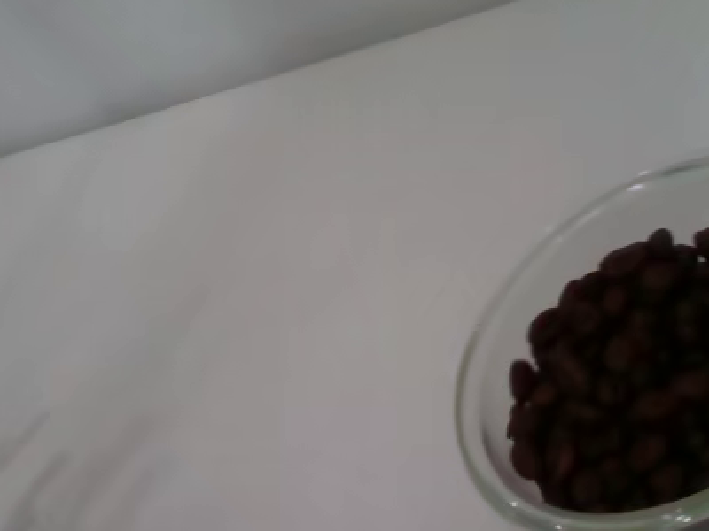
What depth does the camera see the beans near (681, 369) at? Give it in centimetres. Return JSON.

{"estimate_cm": 20.6}

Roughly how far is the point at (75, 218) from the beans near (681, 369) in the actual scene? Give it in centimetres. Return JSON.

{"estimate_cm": 52.5}

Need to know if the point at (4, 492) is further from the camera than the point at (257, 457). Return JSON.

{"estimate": true}

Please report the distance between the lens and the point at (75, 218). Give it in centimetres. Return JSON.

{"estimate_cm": 67.3}

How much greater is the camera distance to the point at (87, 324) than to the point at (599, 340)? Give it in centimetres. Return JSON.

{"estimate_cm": 35.0}

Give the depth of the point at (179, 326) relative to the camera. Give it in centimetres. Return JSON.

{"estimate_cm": 50.2}

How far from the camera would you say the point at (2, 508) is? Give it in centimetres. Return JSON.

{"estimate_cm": 50.5}

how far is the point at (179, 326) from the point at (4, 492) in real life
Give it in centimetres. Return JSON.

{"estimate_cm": 11.5}

